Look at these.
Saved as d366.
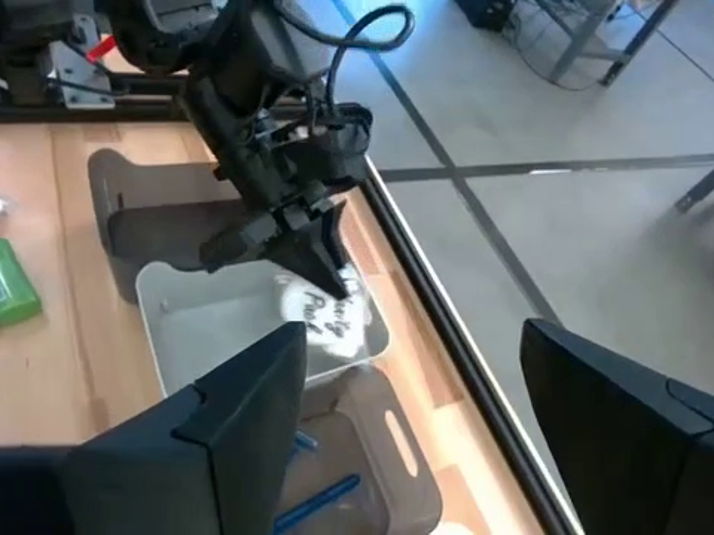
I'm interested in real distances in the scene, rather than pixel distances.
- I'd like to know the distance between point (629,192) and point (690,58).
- I'd say 2.35 m.
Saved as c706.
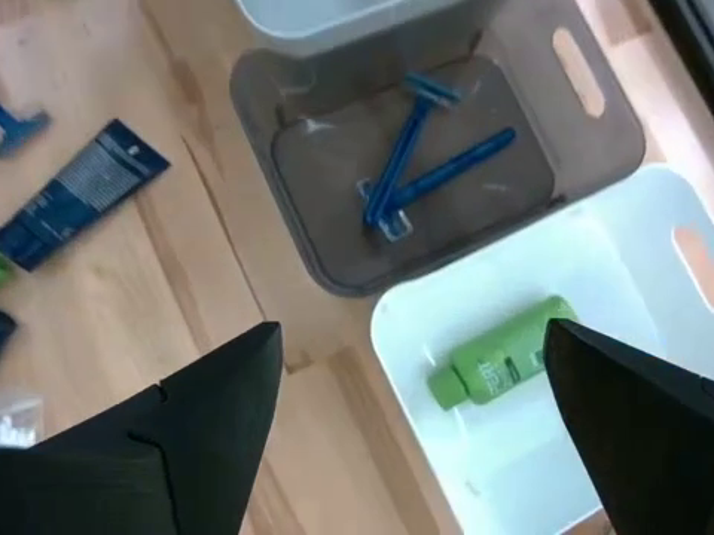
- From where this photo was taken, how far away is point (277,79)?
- 0.28 m from the camera.
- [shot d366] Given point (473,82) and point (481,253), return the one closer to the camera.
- The nearer one is point (481,253).
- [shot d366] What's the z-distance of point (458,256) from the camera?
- The depth is 1.93 m.
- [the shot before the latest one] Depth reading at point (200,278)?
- About 0.45 m.
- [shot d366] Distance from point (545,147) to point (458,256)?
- Roughly 1.15 m.
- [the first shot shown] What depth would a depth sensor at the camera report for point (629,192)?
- Approximately 2.64 m.
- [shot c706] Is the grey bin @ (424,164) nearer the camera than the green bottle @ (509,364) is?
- No
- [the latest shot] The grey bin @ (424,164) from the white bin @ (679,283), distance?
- Roughly 0.17 m.
